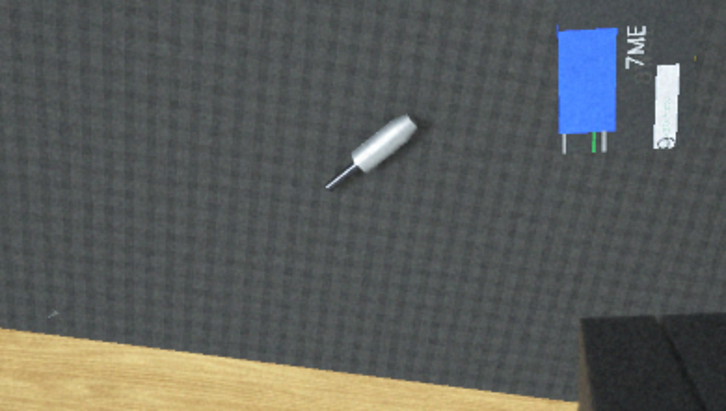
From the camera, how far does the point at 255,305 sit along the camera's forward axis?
30.8cm

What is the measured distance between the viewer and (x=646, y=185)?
0.261 metres

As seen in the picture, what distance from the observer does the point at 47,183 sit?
11.69 inches

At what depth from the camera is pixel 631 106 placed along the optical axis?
24.9 centimetres

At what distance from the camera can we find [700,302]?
27.9 centimetres

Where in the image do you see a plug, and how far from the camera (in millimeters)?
(376,147), 260 millimeters
